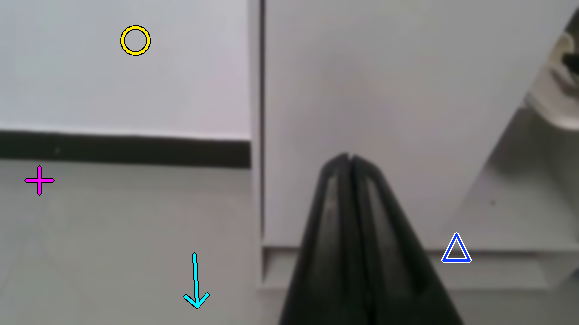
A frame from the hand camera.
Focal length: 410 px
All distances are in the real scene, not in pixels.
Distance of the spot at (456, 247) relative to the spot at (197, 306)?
~17.1 in
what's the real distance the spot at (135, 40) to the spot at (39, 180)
~14.2 in
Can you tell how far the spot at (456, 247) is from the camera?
~24.2 in
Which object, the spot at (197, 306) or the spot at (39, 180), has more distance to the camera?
the spot at (39, 180)
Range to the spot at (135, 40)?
~27.4 in
